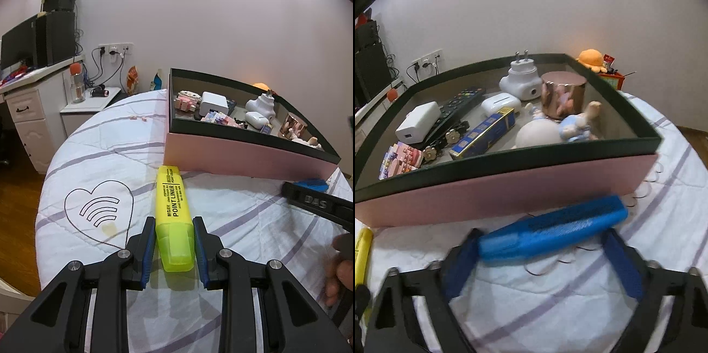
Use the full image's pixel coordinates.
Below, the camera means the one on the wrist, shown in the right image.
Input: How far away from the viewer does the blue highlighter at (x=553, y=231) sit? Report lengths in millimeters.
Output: 99mm.
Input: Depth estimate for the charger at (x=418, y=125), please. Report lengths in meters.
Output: 0.143m.
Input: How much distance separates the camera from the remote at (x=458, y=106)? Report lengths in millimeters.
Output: 200mm.
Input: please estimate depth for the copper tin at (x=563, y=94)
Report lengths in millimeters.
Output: 146mm.
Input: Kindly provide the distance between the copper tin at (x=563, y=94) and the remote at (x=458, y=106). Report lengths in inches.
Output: 5.6in.
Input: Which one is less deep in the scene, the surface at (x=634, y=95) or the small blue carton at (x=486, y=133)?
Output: The small blue carton at (x=486, y=133).
